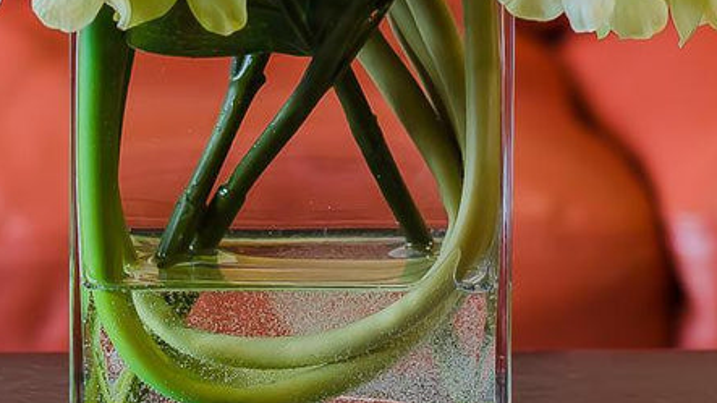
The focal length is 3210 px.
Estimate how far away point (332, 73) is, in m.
0.934
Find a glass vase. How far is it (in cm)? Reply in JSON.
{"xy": [300, 233], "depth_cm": 94.1}
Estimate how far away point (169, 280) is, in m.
0.937
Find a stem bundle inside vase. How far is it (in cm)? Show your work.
Location: (423, 118)
Opposite edges: (115, 350), (499, 65)
Apparent size = sqrt((499 - 115)^2 + (350 - 65)^2) = 478 px
Real size: about 14.0 cm
Distance from the camera = focal length * real size / apparent size = 3210 * 14.0 / 478 = 94.0 cm
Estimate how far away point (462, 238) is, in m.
0.939
